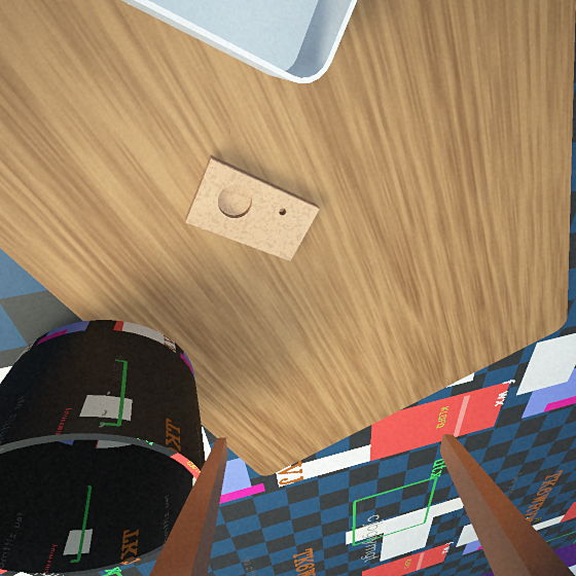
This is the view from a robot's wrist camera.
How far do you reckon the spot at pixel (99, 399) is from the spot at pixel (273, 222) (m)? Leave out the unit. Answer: 0.130
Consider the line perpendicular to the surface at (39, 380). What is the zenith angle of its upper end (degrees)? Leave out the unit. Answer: 86
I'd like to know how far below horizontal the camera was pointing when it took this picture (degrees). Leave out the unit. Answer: 55
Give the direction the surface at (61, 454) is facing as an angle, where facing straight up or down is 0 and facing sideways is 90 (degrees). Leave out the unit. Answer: 85
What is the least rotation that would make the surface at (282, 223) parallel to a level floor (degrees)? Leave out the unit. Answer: 0
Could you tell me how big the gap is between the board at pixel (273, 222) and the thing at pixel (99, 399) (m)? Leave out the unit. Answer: 0.081
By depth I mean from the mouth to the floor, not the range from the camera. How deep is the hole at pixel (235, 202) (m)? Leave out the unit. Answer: 0.004
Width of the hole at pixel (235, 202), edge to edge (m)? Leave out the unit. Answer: 0.019
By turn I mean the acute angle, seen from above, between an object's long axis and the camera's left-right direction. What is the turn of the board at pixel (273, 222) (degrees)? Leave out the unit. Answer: 28
